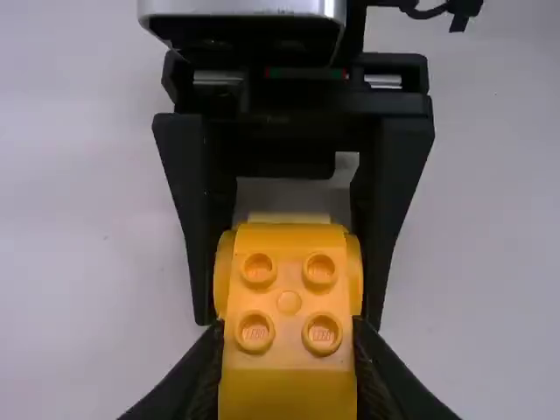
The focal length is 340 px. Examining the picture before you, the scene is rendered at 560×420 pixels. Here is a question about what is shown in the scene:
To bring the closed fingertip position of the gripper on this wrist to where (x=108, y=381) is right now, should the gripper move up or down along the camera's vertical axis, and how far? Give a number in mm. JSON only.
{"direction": "down", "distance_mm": 31}

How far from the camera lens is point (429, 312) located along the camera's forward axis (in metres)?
0.149

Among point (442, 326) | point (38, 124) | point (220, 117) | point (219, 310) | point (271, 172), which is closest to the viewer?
point (219, 310)

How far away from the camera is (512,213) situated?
180 mm

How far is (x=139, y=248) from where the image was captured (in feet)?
0.546

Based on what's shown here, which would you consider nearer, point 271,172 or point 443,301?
point 443,301

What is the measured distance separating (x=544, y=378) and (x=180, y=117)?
0.562ft

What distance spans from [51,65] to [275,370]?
0.292m

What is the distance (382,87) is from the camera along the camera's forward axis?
130mm

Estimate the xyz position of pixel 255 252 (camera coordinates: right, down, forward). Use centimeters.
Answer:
(-0.8, 1.0, 9.2)

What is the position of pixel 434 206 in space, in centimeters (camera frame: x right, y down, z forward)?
(7.9, -0.4, 18.3)

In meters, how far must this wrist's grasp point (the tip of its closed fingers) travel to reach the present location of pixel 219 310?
0.022

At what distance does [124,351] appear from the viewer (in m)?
0.139

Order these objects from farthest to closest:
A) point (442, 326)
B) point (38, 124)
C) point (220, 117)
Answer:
point (38, 124), point (442, 326), point (220, 117)

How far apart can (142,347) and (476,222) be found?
17.0 centimetres

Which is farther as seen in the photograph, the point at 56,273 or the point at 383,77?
the point at 56,273

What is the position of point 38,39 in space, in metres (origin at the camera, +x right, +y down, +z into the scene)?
(-0.205, -0.143, 0.278)

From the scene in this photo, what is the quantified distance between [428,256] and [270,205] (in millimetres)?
83

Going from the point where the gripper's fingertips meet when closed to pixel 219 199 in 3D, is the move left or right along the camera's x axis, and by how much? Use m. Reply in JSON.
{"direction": "left", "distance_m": 0.028}

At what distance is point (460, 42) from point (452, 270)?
0.215m

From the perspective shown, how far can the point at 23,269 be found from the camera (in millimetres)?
159

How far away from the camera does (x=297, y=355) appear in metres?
0.080

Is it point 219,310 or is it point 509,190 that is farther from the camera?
point 509,190

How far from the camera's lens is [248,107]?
123mm

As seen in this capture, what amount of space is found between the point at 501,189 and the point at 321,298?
0.506 ft

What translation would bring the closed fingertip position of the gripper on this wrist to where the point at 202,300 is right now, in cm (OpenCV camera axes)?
(-3.3, -0.1, 3.5)

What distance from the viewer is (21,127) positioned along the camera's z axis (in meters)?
0.216
